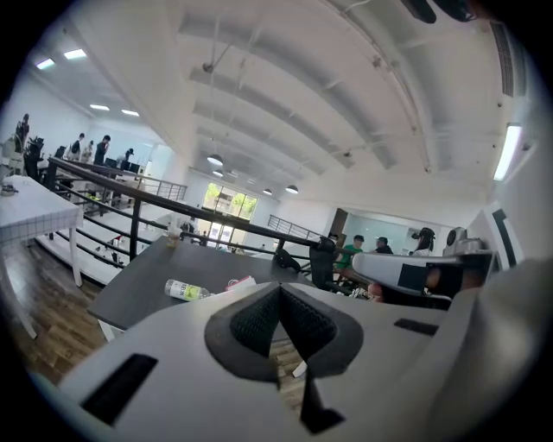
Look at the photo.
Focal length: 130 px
[INFO] point [289, 123] vs point [181, 252] nearer: point [181, 252]
[INFO] nearer item, point [240, 224] vs point [182, 116]: point [240, 224]
[INFO] estimated 3D distance, point [230, 161] to point [182, 116] (metres): 3.54
[INFO] sensor-to-point [230, 161] distance (metres): 6.44
[INFO] foreground pick, point [311, 147] vs point [322, 190]: point [311, 147]
[INFO] est. distance point [181, 252] to point [311, 147] (metres): 4.97
